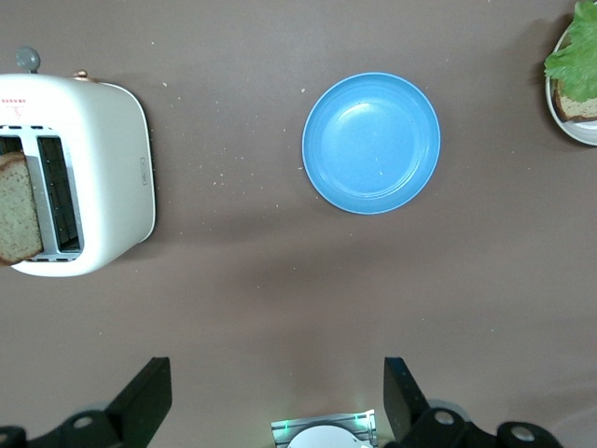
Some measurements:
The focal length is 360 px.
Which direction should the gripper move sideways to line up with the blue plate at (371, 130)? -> right
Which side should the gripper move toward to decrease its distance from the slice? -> left
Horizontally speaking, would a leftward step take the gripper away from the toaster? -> No.
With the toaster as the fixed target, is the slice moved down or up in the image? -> up
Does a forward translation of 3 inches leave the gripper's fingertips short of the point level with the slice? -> Yes.
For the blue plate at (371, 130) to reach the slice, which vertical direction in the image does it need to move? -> down
